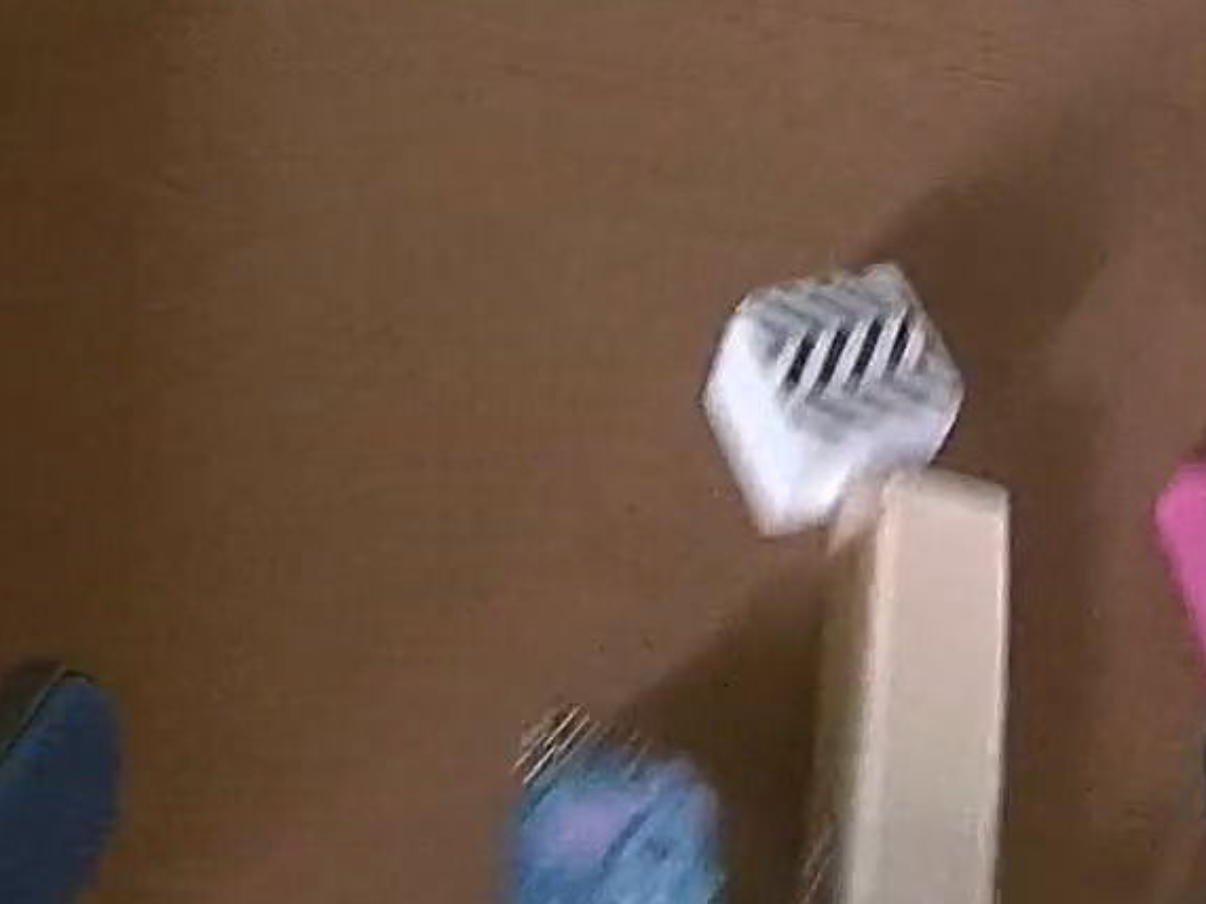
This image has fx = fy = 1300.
Which side of the image would the blue wrapped cube located at (613, 896) move toward on its way to the cream box located at (924, 723), the left or the right?
(1) left
(2) right
(2) right
Seen from the wrist camera, is moving the striped white cube located at (835, 389) toward the blue wrapped cube located at (613, 896) a move to the right or to the left?
(1) right
(2) left
(2) left
I'm curious, is the striped white cube located at (835, 389) narrower than 3cm?
(1) Yes
(2) No
(2) No
Down or up in the picture: which way must the striped white cube located at (835, 389) go to end up at the blue wrapped cube located at (613, 896)?
(1) down
(2) up
(1) down
The cream box located at (924, 723) stays where it is. Does the striped white cube located at (835, 389) need to move up or down in the image to get there?
(1) up
(2) down
(2) down
